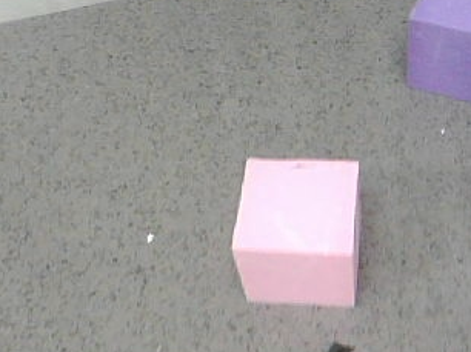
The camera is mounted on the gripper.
The pink cube at pixel x=294, y=240 has a depth from the camera of 379mm.
The width across the pink cube at pixel x=294, y=240 works out to 64mm.
